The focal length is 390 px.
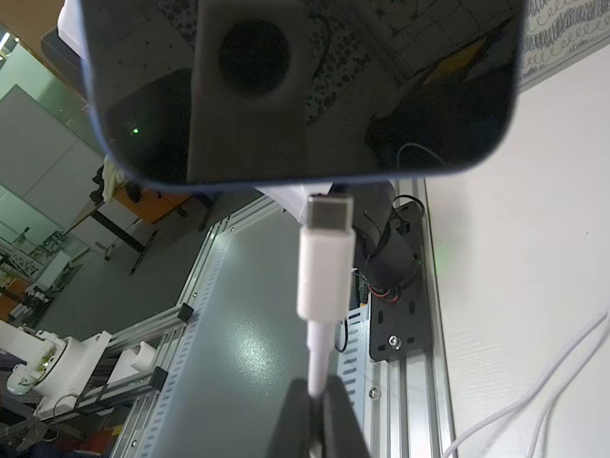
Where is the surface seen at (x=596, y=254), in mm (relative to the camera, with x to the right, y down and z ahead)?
(255, 19, 342)

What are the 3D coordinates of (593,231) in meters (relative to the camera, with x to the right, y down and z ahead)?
(0.263, 0.001, 0.353)

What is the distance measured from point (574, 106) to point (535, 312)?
0.827 feet

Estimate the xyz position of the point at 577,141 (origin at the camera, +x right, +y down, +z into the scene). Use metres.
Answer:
(0.300, -0.091, 0.417)

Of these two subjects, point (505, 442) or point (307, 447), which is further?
point (505, 442)

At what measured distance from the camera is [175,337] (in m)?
0.80

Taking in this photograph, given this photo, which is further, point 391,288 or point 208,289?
point 208,289

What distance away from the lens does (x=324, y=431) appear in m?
0.08

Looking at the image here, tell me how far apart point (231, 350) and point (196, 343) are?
116 mm

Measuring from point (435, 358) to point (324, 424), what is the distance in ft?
1.12

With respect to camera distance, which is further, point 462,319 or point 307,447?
point 462,319

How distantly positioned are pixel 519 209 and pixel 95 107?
0.45 m

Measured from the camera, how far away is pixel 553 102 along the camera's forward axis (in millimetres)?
471

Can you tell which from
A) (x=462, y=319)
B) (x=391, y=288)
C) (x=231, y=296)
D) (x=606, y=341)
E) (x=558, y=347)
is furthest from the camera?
(x=231, y=296)

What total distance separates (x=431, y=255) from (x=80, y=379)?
78.1cm

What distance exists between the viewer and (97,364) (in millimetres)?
907

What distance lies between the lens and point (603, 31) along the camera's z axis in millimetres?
536

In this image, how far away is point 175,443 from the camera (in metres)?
0.60

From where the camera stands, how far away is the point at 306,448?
0.251ft

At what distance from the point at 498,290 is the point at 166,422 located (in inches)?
20.51

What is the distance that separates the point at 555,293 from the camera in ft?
1.15

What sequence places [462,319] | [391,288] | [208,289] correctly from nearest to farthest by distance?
[462,319], [391,288], [208,289]

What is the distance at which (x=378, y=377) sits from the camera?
0.42 metres
